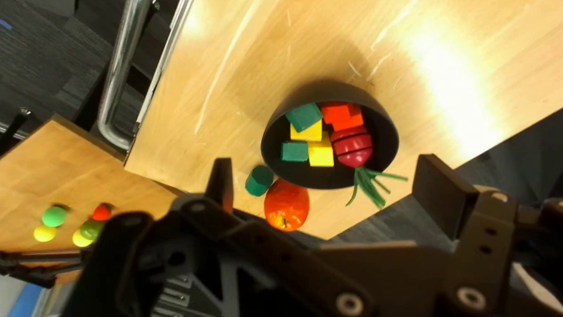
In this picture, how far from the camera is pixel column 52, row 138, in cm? The camera is 72.4 cm from pixel column 52, row 138.
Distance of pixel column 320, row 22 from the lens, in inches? That's 14.0 in.
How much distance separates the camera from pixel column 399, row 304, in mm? Pixel column 399, row 304 sits about 75 mm away.
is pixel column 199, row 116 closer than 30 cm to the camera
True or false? False
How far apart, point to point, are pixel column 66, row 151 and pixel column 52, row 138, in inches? Approximately 1.6 in.
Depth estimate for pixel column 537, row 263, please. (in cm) It's 10.9 cm away.
